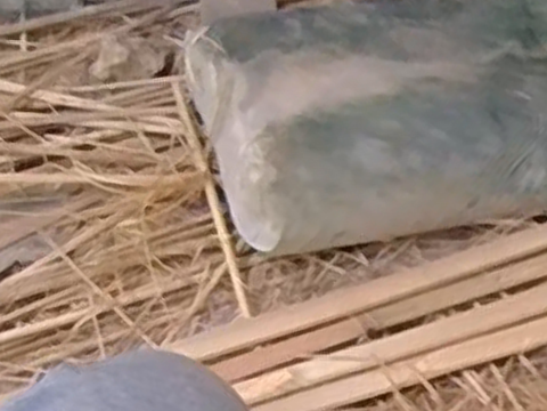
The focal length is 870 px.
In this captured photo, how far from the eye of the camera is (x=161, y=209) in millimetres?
996

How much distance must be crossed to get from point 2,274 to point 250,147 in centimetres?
31.3

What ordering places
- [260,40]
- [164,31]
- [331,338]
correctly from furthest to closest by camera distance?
[164,31] > [260,40] > [331,338]

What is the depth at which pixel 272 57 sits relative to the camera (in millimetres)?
1022

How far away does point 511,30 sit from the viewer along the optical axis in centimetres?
110.5

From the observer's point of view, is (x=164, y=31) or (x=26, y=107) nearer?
(x=26, y=107)

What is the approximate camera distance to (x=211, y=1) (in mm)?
1202

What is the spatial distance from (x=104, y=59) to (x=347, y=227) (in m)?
0.40

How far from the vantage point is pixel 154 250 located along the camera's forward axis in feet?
3.21

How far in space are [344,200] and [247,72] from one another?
198 mm

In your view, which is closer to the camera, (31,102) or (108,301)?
(108,301)

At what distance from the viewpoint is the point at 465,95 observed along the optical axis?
1.02 meters

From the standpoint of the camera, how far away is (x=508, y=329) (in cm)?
92.5

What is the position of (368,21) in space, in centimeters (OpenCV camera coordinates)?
(11.5, -22.8, 110.7)

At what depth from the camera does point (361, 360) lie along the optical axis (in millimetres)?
898

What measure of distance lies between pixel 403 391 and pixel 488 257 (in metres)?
0.20

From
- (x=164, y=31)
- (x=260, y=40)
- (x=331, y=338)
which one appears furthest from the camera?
(x=164, y=31)

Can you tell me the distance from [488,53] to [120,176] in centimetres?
45.1

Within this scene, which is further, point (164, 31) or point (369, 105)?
point (164, 31)

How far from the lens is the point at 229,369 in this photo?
0.89m

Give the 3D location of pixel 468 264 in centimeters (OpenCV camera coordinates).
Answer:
(21.1, 6.5, 98.3)

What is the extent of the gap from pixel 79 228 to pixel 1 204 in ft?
0.34

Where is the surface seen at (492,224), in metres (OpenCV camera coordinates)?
(0.242, 0.022, 1.009)
